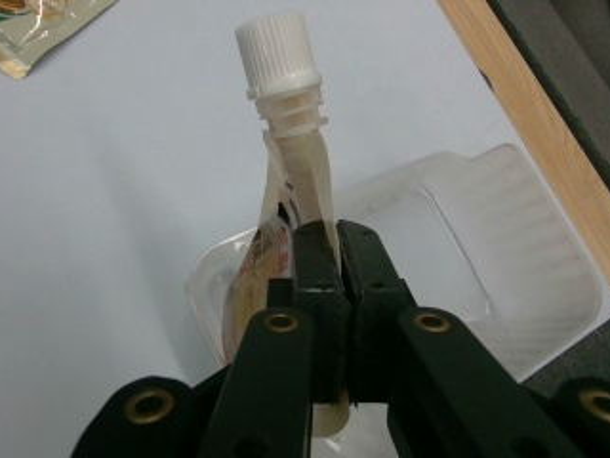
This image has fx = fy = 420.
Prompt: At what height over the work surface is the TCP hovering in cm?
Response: The fingertips are 19.5 cm off the work surface.

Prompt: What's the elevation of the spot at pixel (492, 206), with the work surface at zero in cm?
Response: Measured up from the work surface, the spot at pixel (492, 206) is at 4.8 cm.

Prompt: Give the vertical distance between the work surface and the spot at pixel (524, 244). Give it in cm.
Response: Relative to the work surface, the height of the spot at pixel (524, 244) is 5.5 cm.

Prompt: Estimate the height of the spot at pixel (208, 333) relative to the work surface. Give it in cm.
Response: The spot at pixel (208, 333) is 0.0 cm above the work surface.

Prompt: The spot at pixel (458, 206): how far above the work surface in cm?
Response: The spot at pixel (458, 206) is 1.8 cm above the work surface.

